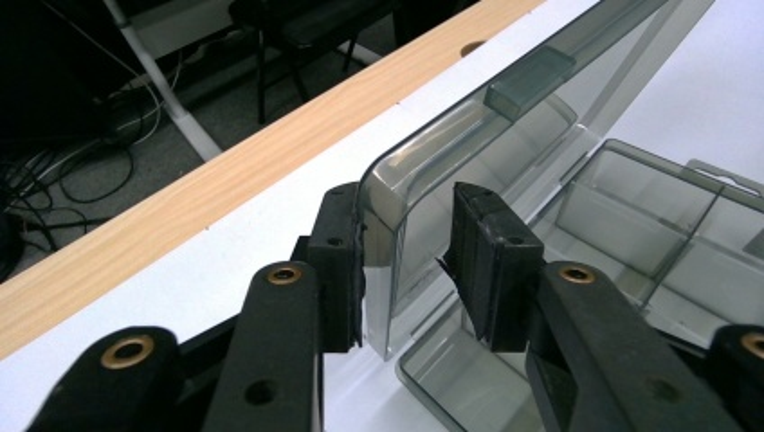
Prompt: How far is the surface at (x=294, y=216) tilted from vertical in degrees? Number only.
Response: 90

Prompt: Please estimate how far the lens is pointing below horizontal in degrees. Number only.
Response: 51

